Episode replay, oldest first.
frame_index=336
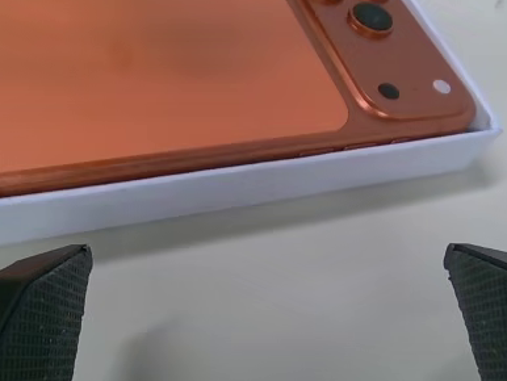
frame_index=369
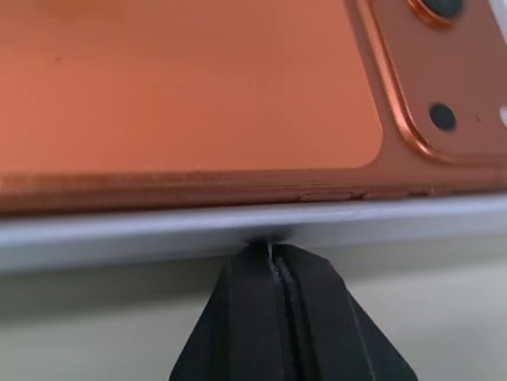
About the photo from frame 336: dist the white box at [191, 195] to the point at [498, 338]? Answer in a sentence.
As the crow flies, the white box at [191, 195] to the point at [498, 338] is 3.1 in.

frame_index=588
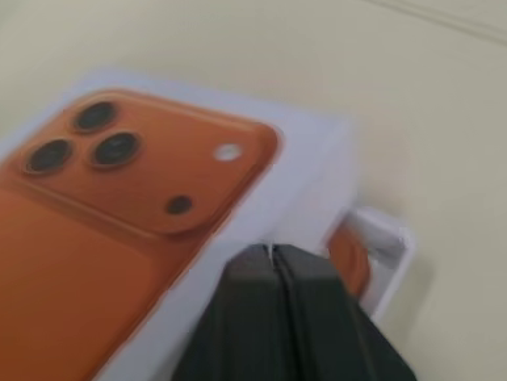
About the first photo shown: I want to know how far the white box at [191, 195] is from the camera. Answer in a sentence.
The camera sees the white box at [191, 195] at a depth of 5.3 in.

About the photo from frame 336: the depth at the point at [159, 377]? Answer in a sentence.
The z-distance from the camera to the point at [159, 377] is 4.6 in.

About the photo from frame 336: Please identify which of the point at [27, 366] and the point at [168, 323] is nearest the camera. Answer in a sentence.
When the point at [27, 366] and the point at [168, 323] are compared by distance to the camera, the closer is the point at [27, 366].

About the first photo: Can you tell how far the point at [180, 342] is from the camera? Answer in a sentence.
The z-distance from the camera to the point at [180, 342] is 4.8 in.

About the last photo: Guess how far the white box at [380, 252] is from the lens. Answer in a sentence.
The white box at [380, 252] appears at a camera distance of 6.2 in.

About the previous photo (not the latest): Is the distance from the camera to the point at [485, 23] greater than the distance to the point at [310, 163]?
Yes.

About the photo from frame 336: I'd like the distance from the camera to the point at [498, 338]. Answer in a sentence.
The distance from the camera to the point at [498, 338] comes out to 3.3 in.

